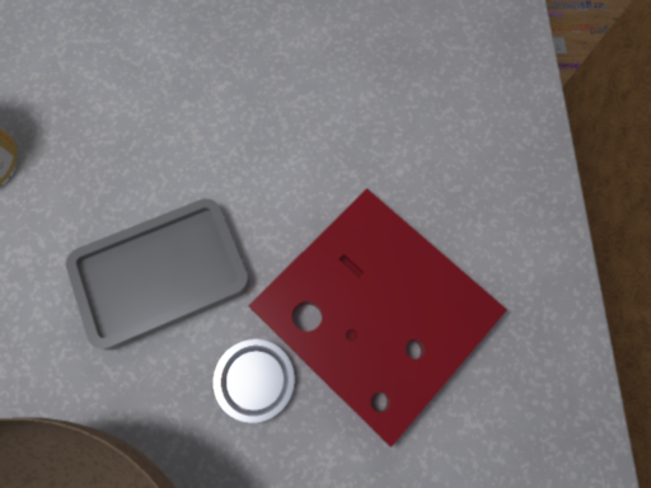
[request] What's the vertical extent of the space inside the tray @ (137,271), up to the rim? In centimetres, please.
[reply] 0.8cm
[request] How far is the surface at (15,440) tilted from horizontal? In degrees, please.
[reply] 61°
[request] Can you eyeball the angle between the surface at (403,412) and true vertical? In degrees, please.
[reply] 90°
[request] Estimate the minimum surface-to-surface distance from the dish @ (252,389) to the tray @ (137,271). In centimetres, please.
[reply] 3.6cm
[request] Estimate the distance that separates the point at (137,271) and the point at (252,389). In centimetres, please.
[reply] 13.1cm
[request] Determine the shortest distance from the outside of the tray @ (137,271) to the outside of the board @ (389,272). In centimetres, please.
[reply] 1.3cm
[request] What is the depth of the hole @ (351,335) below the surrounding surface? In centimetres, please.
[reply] 0.6cm
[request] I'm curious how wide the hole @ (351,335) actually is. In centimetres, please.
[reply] 0.9cm
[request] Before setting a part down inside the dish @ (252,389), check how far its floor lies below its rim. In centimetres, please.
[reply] 0.7cm
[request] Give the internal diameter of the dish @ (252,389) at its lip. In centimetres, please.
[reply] 5.1cm
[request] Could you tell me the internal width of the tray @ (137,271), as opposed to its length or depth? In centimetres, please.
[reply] 6.9cm
